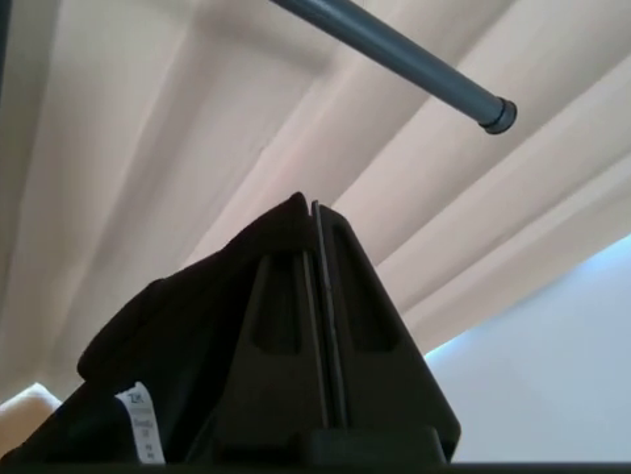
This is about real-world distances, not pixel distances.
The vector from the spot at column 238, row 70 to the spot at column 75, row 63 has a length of 16.9 centimeters.
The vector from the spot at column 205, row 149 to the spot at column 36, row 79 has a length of 20.3 centimeters.
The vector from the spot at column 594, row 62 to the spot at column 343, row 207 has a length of 35.7 centimeters.
